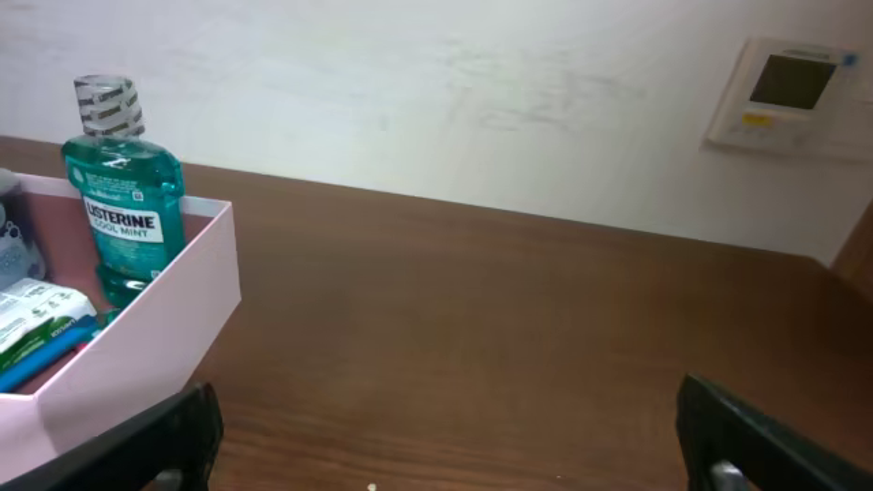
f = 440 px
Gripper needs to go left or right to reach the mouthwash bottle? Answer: For the mouthwash bottle, it's left.
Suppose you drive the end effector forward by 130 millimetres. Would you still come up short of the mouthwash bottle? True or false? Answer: True.
